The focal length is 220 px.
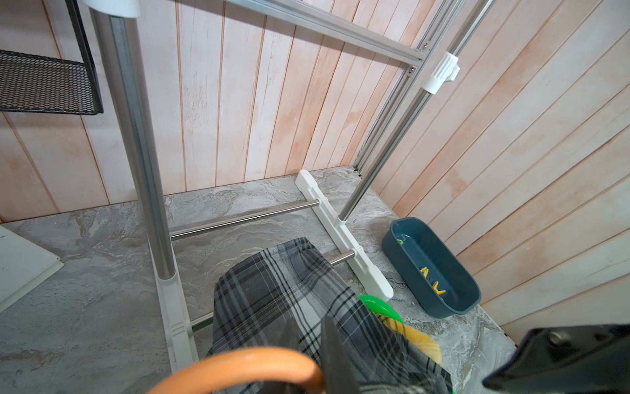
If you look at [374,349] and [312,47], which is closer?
[374,349]

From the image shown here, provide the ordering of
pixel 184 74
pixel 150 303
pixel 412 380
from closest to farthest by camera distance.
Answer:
pixel 412 380 < pixel 150 303 < pixel 184 74

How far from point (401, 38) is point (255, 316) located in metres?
0.673

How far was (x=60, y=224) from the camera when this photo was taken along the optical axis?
375 mm

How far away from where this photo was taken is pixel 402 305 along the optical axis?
1.625 ft

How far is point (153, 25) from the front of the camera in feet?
1.036

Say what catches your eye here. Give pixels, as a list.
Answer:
- orange hanger [245, 361]

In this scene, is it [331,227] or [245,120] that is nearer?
[245,120]

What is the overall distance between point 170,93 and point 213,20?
132mm

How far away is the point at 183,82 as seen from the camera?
38.0 cm

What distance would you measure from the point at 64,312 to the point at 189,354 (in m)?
0.190

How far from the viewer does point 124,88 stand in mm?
151

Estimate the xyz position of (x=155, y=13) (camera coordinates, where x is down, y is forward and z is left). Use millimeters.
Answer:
(-248, 310, 216)

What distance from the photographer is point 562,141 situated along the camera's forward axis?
1.560 ft

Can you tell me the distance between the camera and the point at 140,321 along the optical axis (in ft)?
1.072

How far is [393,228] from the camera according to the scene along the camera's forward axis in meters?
0.616

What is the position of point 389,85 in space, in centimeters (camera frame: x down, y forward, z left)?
(-33.2, 67.5, -24.5)

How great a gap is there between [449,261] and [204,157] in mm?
669
